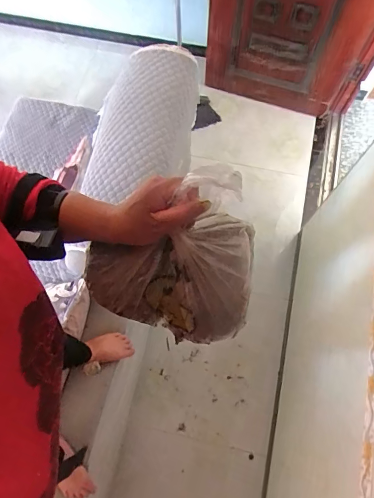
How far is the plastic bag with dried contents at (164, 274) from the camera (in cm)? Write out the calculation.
Opposite edges: (202, 167), (202, 344)
Physical span ≈ 18.1 cm
Span in the image = 344 - 167 = 177 px
Focal length ≈ 360 px
Distance from the camera = focal length × physical span / span in the image = 360 × 18.1 / 177 = 36.8 cm
